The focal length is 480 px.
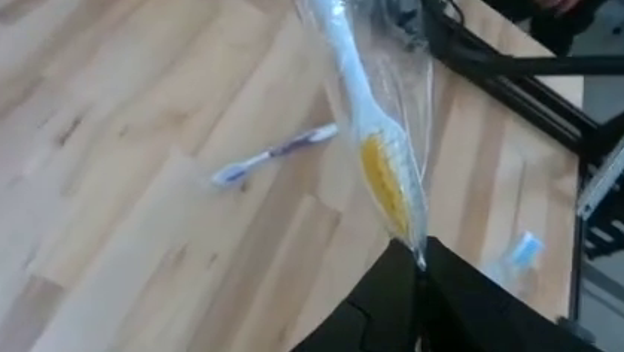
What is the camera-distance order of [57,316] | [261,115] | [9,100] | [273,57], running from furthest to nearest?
[273,57] > [261,115] > [9,100] > [57,316]

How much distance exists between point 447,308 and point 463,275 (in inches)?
0.40

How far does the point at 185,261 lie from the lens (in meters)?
0.435

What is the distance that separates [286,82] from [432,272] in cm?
48.8

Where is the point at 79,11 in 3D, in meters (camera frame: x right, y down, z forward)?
(-0.225, -0.162, 0.496)

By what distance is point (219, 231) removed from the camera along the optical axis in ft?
1.498

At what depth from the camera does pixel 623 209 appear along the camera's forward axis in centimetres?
74.5

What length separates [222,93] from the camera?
1.700 ft

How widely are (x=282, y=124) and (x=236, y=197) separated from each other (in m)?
0.102

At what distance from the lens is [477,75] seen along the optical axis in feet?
2.186

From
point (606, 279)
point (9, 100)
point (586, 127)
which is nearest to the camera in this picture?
point (9, 100)

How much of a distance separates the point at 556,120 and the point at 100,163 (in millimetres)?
616

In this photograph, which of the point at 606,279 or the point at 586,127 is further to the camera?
the point at 606,279

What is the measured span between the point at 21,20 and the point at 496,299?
1.710 ft

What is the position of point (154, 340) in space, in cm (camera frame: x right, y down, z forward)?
(-12.3, 13.0, 40.2)

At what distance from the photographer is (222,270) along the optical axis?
1.454 ft

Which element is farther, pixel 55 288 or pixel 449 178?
pixel 449 178

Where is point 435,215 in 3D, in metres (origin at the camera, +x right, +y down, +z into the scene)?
(0.146, 0.046, 0.555)

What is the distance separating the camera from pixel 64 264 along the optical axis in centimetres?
40.2

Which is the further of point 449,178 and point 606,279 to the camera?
point 606,279

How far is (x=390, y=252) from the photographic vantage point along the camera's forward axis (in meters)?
0.096

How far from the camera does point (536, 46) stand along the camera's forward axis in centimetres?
78.6

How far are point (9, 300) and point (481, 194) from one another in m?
0.491
